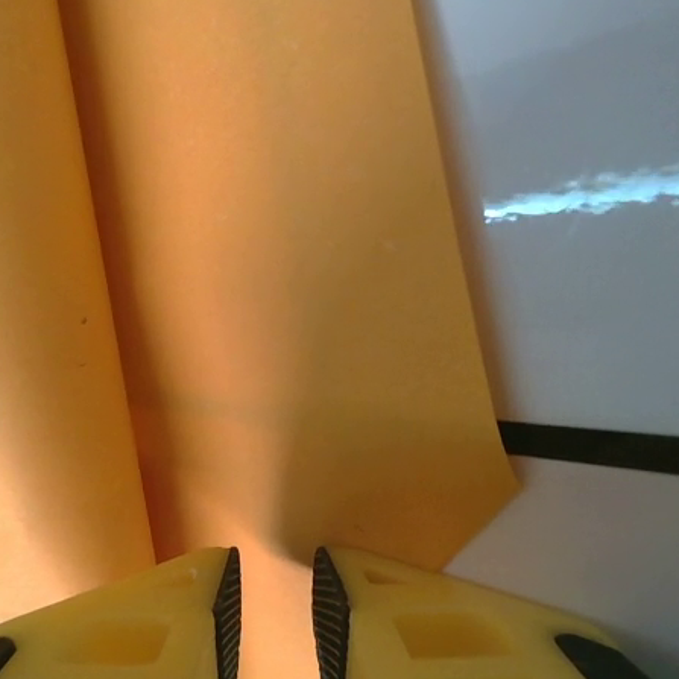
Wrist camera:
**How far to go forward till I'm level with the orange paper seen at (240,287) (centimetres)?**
1.1 cm.

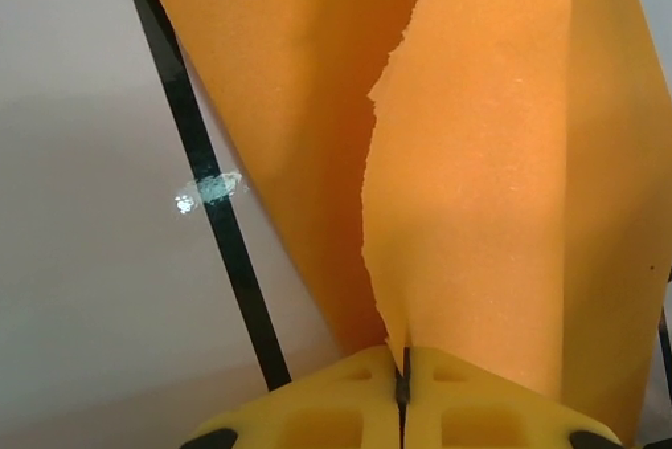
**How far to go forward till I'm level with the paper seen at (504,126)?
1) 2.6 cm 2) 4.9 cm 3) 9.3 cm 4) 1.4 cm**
1)

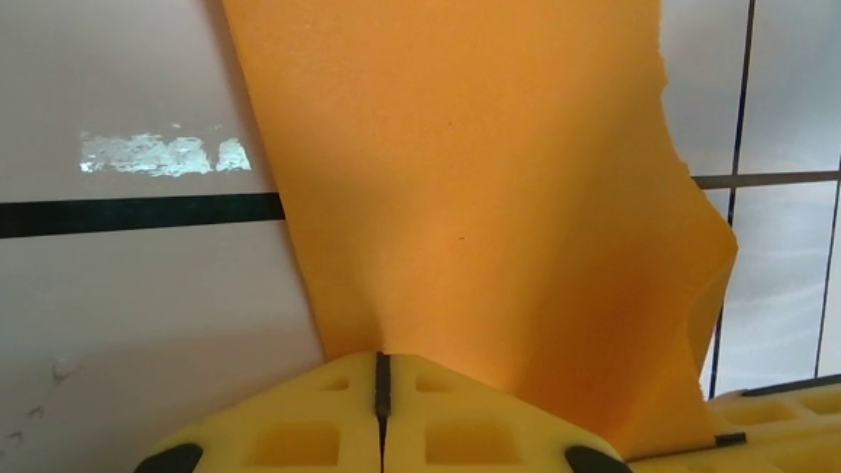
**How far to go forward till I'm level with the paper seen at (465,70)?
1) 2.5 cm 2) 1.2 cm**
1)

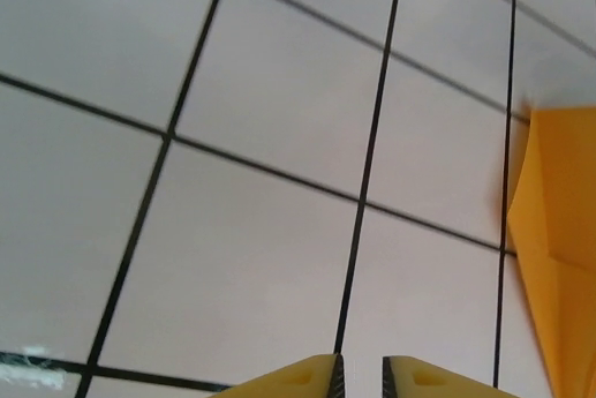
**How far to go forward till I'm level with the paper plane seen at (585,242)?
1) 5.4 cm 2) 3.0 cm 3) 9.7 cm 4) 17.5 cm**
4)

